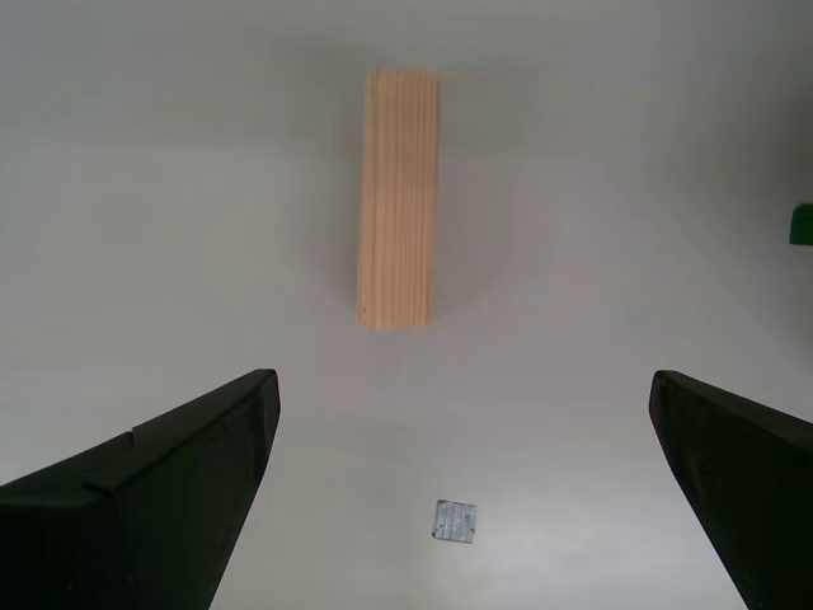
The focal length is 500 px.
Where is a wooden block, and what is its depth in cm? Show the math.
Location: (402, 115)
Opposite edges: (394, 329), (402, 69)
Size in the image = √((402 − 394)² + (329 − 69)²) = 260 px
Real size ≈ 11.8 cm
Depth = focal length × real size ÷ size in the image = 500 × 11.8 ÷ 260 = 22.7 cm
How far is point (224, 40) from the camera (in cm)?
29.5
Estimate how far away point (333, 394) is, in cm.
30.1
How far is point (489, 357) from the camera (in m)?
0.299
